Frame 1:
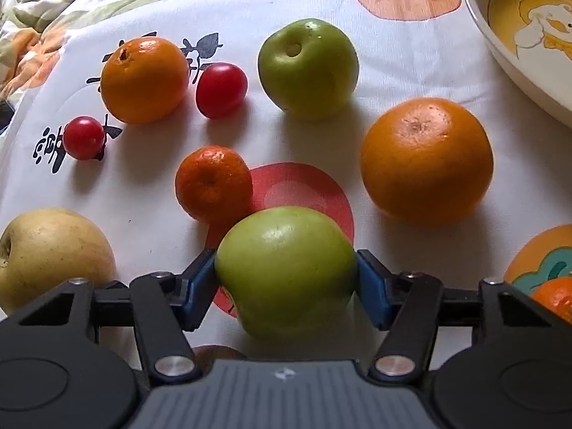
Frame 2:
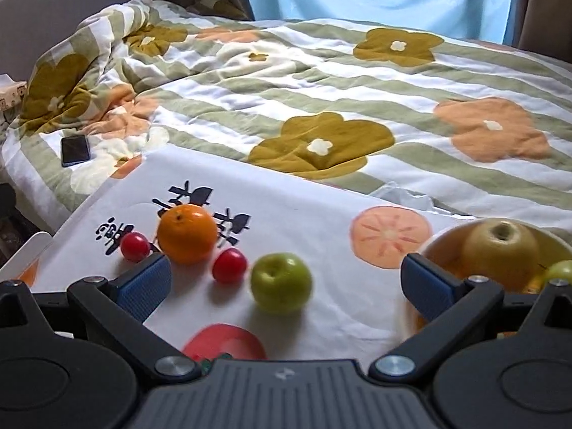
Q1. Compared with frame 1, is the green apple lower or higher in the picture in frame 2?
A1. lower

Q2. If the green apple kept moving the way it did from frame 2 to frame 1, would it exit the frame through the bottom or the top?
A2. the top

